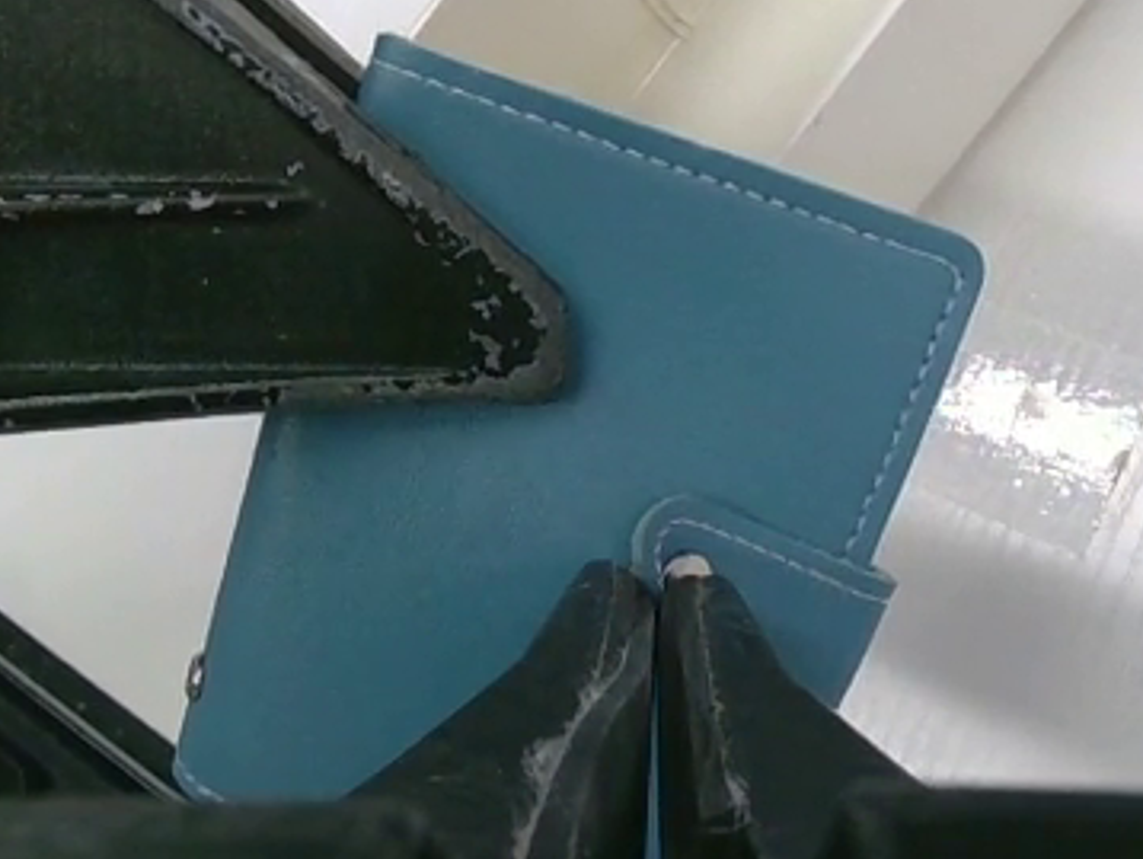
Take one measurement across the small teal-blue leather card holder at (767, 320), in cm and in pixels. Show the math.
Physical size ≈ 7.3 cm
Edges: (281, 412), (888, 589)
Size in pixels = √((888 − 281)² + (589 − 412)²) = 632 px
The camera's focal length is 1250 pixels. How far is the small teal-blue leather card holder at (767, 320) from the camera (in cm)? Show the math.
Depth = focal length × physical size / size in pixels = 1250 × 7.3 / 632 = 14.4 cm
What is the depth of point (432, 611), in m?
0.146
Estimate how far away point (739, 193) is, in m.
0.138
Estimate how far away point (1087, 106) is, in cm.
30.9
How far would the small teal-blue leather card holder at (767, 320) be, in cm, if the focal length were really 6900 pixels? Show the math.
Depth = focal length × physical size / size in pixels = 6900 × 7.3 / 632 = 79.7 cm
